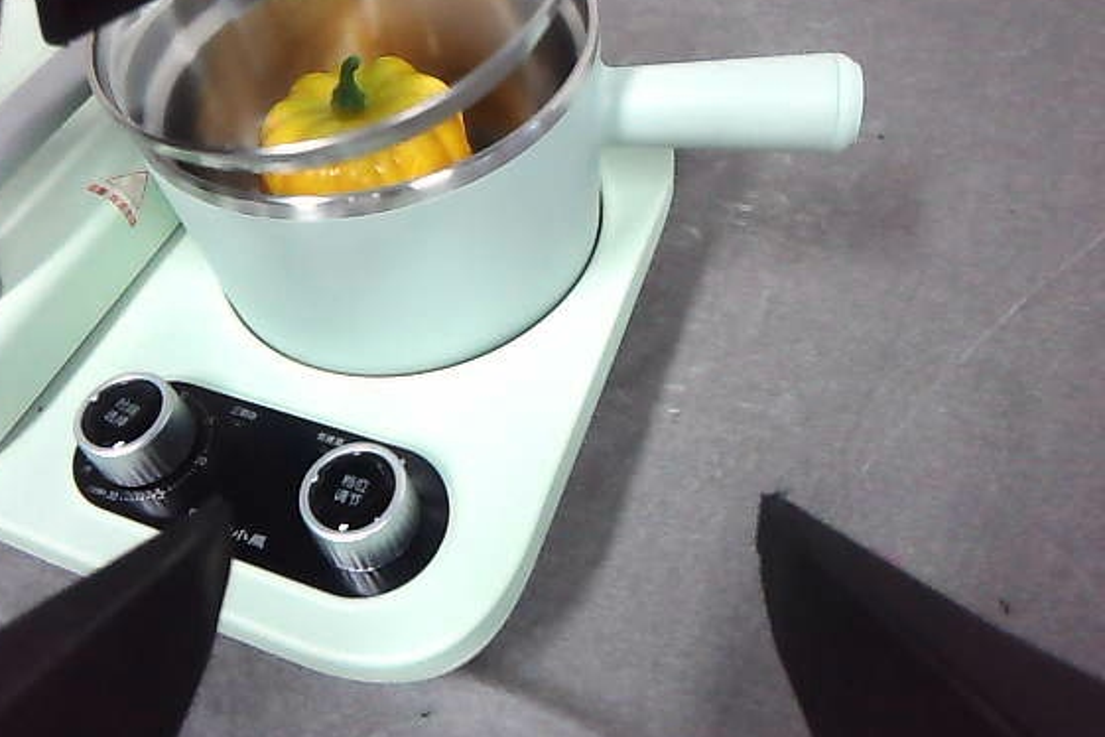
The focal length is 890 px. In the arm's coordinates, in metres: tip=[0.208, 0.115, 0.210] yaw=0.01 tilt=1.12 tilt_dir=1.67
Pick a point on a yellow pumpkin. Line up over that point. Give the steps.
Yellow pumpkin: at (365, 131)
Where the gripper would land: below the image
Offset right in the image ≈ -0.039 m
Offset up in the image ≈ 0.133 m
Image right, in the arm's axes = (cos(yaw), sin(yaw)) = (cos(0.01), sin(0.01)) = (1.000, 0.010)
Image up, in the arm's axes = (-sin(yaw), cos(yaw)) = (-0.010, 1.000)
Move = offset right · image right + offset up · image up = -0.039 · (1.000, 0.010) + 0.133 · (-0.010, 1.000) = (-0.040, 0.133) m
New position = tip + move = (0.208, 0.115) + (-0.040, 0.133) = (0.168, 0.248) m
Distance to move = √((-0.040)² + 0.133²) = 0.139 m
Already lined up (within 0.02 m)? 0.139 ≥ 0.02, so no
